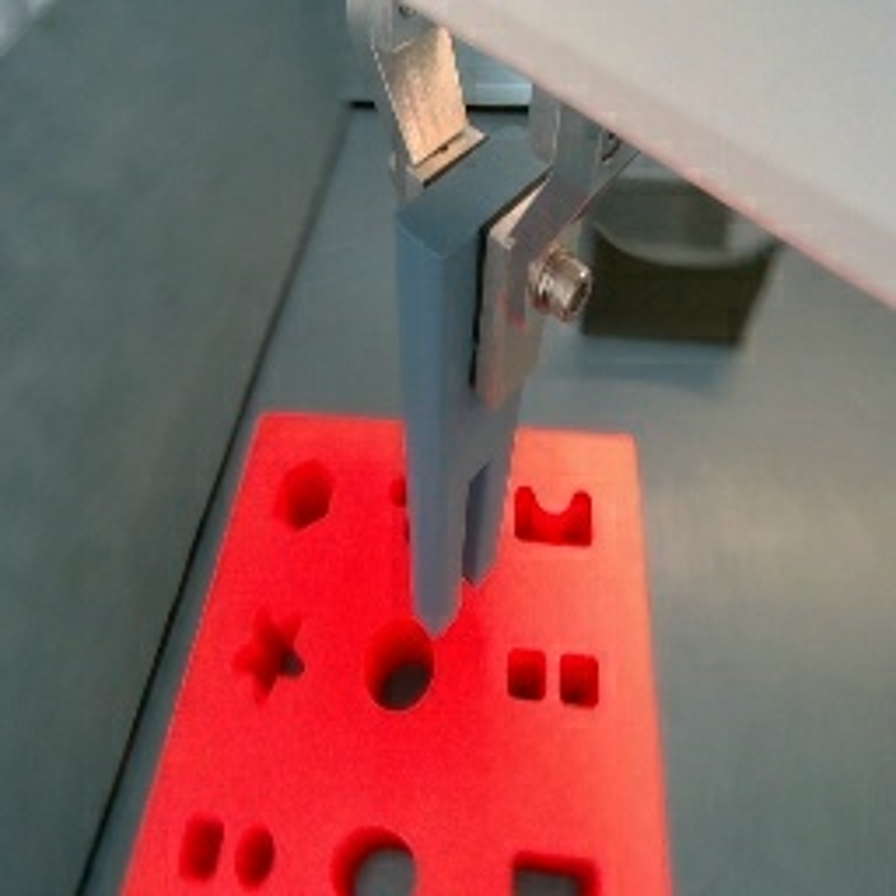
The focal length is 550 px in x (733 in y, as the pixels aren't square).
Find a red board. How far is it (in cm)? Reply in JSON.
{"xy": [530, 740], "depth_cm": 25.1}
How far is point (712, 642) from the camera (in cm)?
31.4
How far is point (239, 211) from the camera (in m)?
0.434
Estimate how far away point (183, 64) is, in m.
0.397
